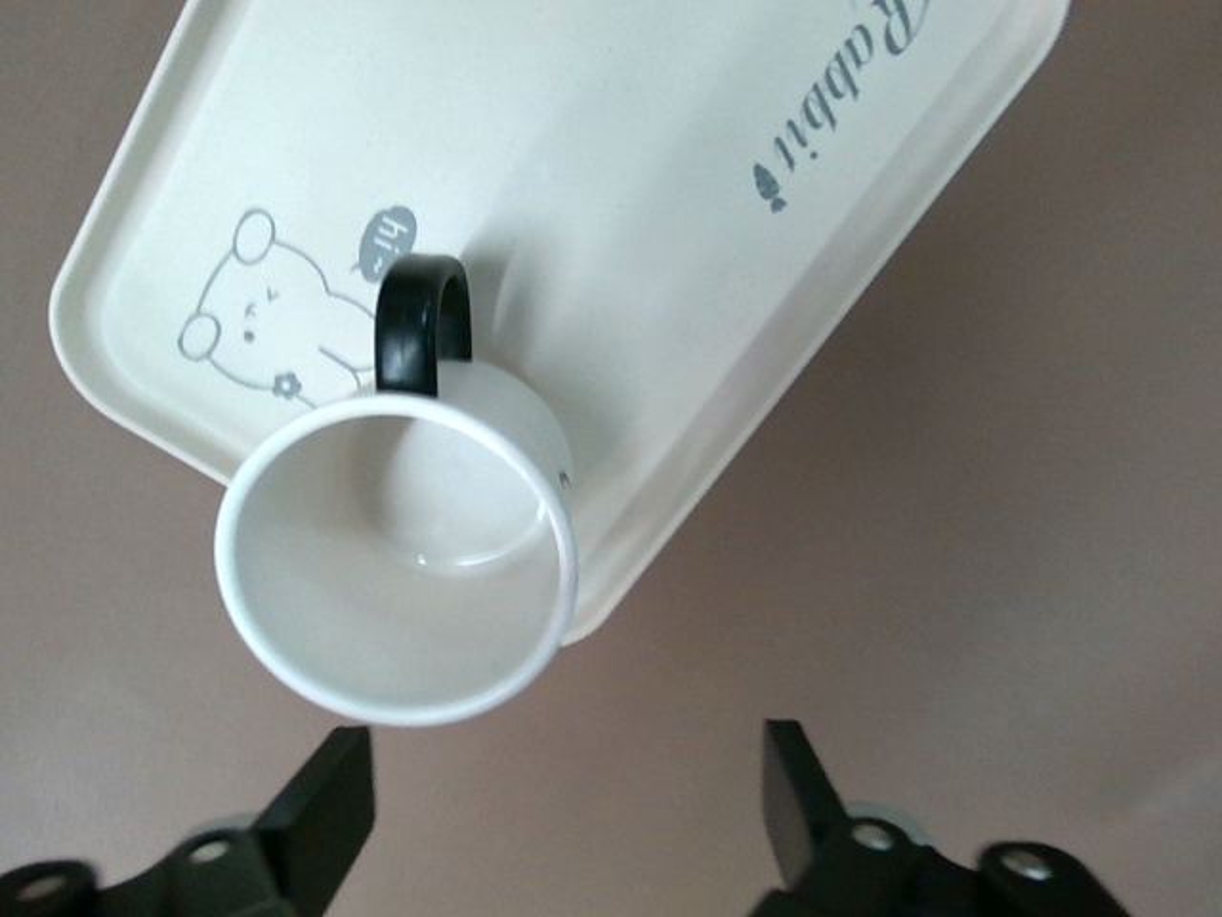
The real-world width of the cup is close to 0.09m.
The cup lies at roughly 0.28m from the camera.
